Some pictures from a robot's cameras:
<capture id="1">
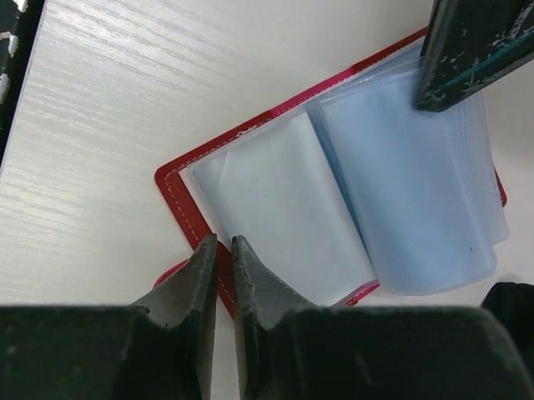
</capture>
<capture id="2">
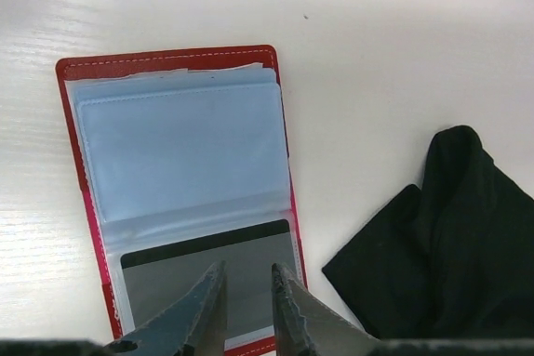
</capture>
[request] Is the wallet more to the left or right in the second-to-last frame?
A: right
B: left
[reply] A
